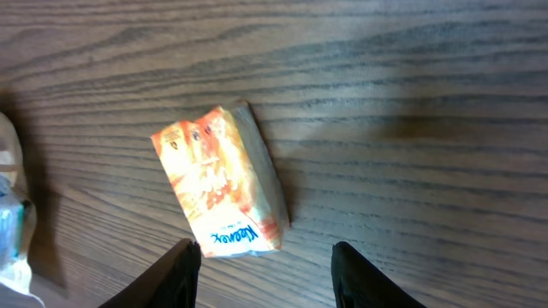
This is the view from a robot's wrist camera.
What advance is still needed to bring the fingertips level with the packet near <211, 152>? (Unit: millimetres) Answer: 46
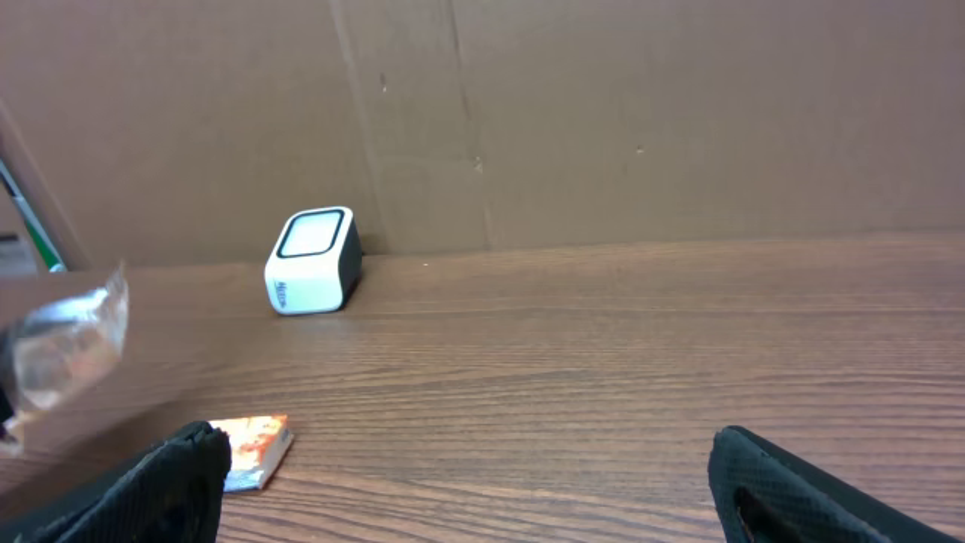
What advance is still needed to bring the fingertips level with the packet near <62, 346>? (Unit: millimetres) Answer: 172
